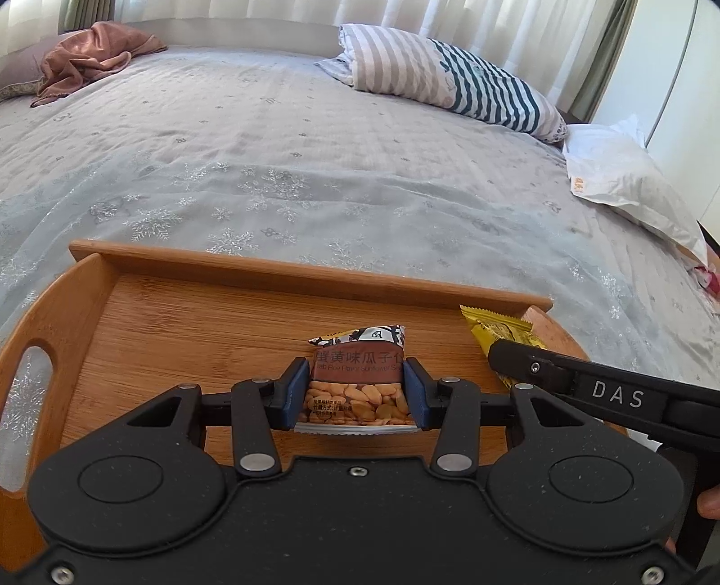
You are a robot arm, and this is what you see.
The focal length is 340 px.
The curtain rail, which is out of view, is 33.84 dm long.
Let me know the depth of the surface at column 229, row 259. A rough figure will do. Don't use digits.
Twenty centimetres.
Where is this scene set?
On a bed in a bedroom
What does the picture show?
A black gripper holds a small snack packet over a wooden tray, with a yellow packet to the right and a bed with pillows behind.
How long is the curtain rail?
33.84 dm
